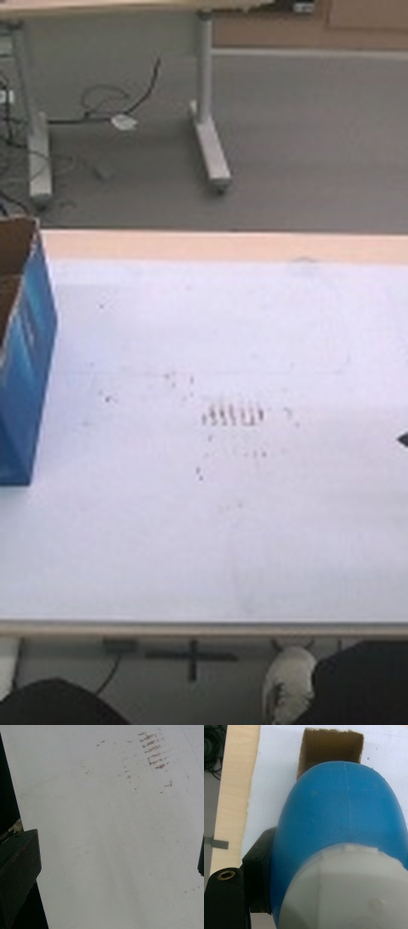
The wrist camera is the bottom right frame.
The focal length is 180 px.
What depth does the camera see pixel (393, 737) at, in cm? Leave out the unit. 44.4
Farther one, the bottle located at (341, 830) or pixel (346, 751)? pixel (346, 751)
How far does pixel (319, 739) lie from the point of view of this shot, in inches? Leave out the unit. 12.8
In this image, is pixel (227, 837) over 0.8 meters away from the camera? No
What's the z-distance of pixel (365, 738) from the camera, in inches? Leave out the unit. 17.6
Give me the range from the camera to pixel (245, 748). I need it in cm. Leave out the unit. 46.1
